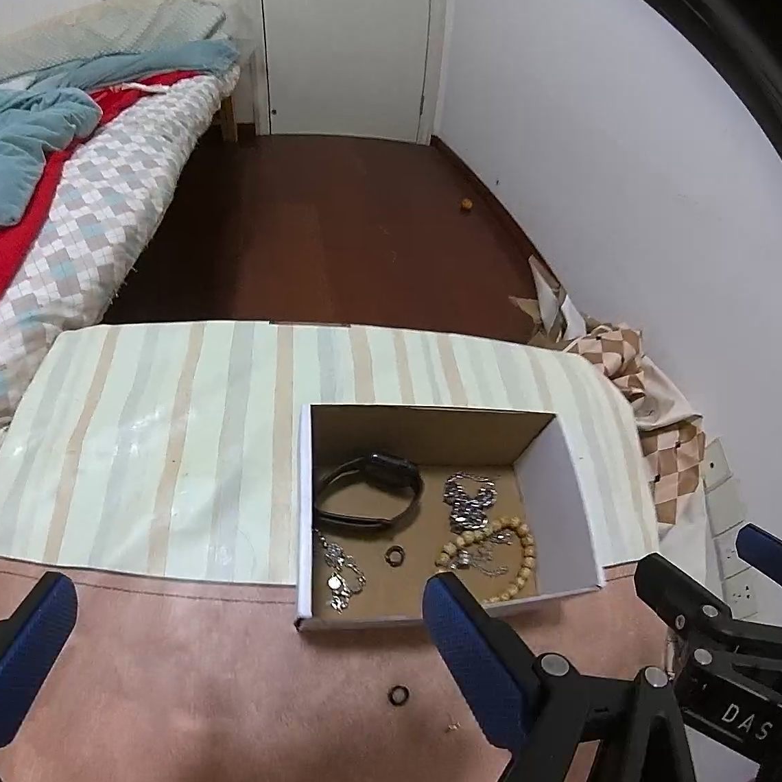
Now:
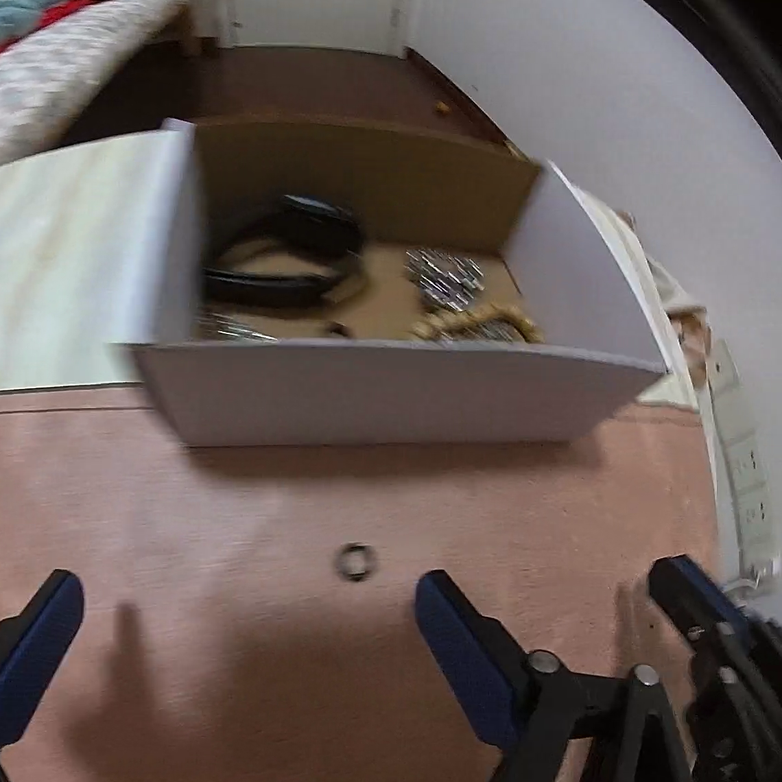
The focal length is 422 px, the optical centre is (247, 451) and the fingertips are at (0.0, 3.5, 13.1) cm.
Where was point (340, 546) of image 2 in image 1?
[391, 687]
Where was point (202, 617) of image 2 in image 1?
[306, 728]
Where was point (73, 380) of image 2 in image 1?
[214, 578]
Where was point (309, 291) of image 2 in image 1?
[381, 527]
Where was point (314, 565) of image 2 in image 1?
[374, 698]
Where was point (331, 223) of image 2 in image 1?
[399, 473]
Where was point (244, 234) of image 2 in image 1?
[338, 473]
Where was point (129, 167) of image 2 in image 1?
[233, 368]
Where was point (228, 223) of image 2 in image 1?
[329, 470]
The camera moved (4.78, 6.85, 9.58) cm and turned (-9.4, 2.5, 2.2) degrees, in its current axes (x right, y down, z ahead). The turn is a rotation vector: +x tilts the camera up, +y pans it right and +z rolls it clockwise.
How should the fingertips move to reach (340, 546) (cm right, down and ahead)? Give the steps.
Match in image 1: (391, 687)
Lens distortion: too large to triangulate
Depth ≈ 14.3 cm
Right of the camera ≈ 3.3 cm
Down from the camera ≈ 3.4 cm
Offset = (right, down, depth) − fingertips = (3.3, 3.4, 14.3) − (0.0, 3.5, 13.1) = (3.3, -0.1, 1.2) cm
Is that point where the fingertips would close? maybe
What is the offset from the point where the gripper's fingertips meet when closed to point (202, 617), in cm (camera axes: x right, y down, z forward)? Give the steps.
Match in image 1: (306, 728)
Lens distortion: too large to triangulate
Depth ≈ 13.7 cm
Right of the camera ≈ -1.6 cm
Down from the camera ≈ 5.7 cm
Offset = (right, down, depth) − fingertips = (-1.6, 5.7, 13.7) − (0.0, 3.5, 13.1) = (-1.6, 2.2, 0.6) cm
Is that point where the fingertips would close? no
